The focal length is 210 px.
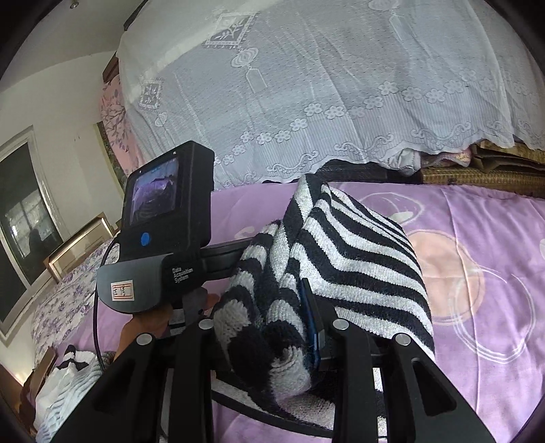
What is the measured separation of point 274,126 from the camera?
0.57 m

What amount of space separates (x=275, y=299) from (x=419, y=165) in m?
0.55

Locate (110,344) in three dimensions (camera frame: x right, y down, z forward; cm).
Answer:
(-30.3, 20.8, 25.5)

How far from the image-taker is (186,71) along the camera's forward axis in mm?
530

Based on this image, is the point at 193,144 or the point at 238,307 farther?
the point at 193,144

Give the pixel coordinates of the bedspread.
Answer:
(477,238)

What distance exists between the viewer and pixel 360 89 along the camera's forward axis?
1.324ft

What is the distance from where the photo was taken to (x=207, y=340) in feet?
0.23

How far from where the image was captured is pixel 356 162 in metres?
0.53

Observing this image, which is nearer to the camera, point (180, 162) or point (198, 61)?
point (180, 162)

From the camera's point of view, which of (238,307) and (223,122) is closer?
(238,307)

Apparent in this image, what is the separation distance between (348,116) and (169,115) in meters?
0.66

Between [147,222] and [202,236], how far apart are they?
4.7cm

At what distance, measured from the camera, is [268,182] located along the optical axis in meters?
0.69

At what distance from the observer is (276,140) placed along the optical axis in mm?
591

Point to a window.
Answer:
(20,217)

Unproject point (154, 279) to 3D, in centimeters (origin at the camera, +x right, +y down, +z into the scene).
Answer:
(-5.8, 2.3, 8.7)

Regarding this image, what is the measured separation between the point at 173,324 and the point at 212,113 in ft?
2.30

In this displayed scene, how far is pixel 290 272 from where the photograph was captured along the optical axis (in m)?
0.10
